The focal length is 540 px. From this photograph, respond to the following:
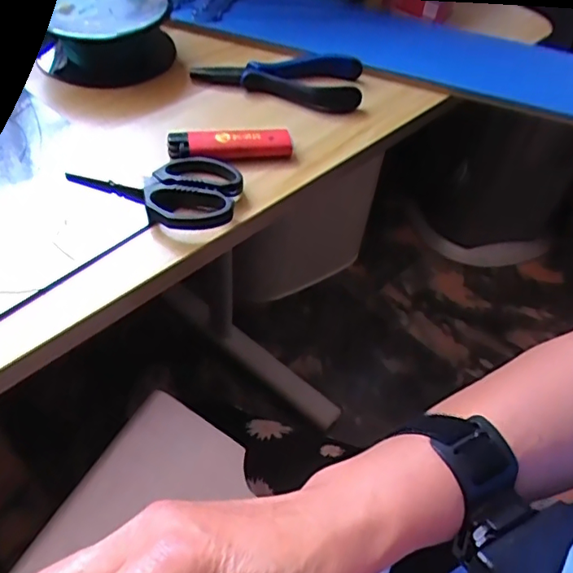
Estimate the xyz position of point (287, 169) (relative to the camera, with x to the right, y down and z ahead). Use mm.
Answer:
(1, -74, 341)

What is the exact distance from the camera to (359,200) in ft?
3.888

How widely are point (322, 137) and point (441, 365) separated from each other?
95.7cm

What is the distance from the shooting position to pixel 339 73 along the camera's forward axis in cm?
40.1

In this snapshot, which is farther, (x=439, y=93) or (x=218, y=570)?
(x=439, y=93)

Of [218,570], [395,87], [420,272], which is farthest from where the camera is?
[420,272]

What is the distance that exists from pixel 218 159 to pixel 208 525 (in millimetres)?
210

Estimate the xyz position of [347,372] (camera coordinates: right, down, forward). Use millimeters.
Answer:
(140, 198, 1244)

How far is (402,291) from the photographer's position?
1.421 meters

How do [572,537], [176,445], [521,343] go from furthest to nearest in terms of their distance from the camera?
[521,343], [176,445], [572,537]

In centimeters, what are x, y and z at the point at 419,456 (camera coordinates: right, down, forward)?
(6.5, 8.4, 26.6)

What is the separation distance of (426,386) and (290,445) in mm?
735

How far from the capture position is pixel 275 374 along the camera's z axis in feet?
3.849

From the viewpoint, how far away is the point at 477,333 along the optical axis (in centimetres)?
134.7

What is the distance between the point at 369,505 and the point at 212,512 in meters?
0.070

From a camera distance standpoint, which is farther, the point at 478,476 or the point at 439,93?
the point at 439,93

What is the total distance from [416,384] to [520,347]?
1.004 ft

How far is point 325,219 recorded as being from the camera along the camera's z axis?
1236 millimetres

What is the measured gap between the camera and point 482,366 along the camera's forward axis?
1.236 meters

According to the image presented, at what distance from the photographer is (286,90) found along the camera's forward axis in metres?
0.388

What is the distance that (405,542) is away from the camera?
238mm

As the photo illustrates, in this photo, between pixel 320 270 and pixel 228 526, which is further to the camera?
pixel 320 270

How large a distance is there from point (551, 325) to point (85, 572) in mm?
1316
